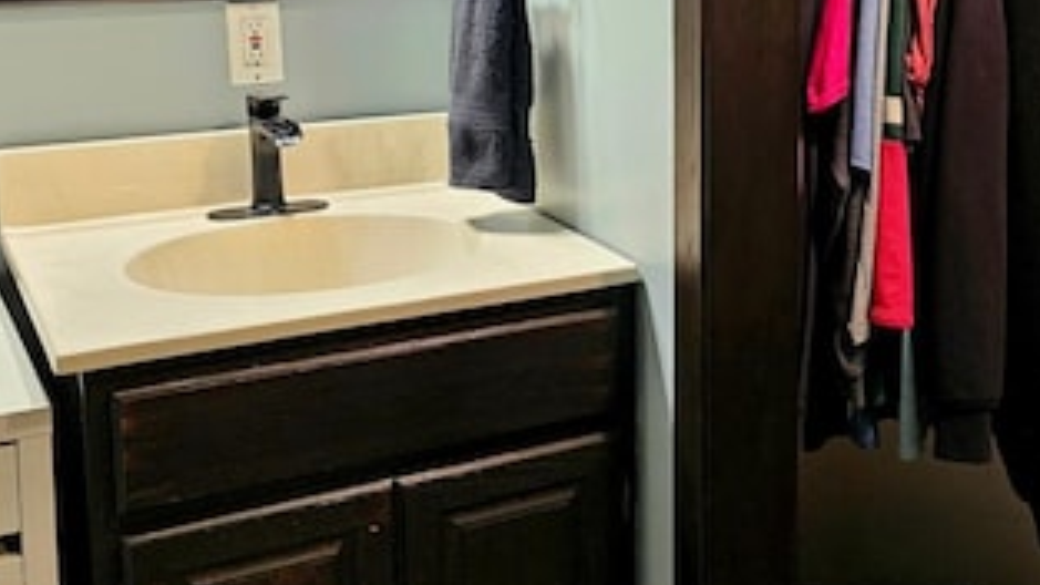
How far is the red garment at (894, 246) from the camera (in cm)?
178.2
